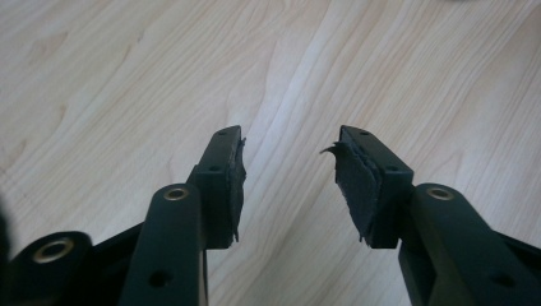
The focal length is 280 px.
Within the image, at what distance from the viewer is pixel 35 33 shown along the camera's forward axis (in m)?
0.232

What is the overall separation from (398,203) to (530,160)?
0.397 ft

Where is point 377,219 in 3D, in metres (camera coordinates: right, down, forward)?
(0.031, 0.020, 0.081)

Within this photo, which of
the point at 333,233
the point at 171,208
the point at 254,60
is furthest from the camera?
the point at 254,60

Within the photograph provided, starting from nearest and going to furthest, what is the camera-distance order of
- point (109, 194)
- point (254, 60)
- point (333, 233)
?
point (333, 233), point (109, 194), point (254, 60)

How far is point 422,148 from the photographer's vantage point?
15.4 centimetres

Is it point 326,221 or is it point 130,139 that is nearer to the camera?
point 326,221

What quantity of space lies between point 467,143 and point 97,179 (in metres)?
0.217

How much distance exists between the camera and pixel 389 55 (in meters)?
0.183

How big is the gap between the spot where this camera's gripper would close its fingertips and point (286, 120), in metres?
0.064

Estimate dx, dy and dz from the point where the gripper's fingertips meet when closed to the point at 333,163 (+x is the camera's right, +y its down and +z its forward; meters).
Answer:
(0.026, 0.004, 0.045)

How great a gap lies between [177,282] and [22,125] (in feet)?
0.711

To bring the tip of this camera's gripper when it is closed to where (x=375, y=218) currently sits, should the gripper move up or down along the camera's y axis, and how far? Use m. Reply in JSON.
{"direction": "down", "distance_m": 0.017}

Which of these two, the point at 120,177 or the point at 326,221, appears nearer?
the point at 326,221

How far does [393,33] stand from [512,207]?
127 mm

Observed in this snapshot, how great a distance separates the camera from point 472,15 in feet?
0.620

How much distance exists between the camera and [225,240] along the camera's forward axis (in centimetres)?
8.4

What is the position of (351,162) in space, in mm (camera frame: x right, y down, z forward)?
(28, 3, 98)

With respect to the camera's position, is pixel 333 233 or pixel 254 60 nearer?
pixel 333 233

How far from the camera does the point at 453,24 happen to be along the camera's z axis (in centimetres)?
18.8

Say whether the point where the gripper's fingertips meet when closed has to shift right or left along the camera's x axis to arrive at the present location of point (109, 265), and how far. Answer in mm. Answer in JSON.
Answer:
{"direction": "left", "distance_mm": 49}

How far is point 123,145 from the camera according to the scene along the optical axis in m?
0.177

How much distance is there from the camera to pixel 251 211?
0.494 feet

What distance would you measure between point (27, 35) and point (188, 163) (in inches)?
7.86

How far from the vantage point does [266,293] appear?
13.4 centimetres

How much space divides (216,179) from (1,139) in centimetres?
20.3

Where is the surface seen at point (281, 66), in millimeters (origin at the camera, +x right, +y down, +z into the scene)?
(7, -59, 189)
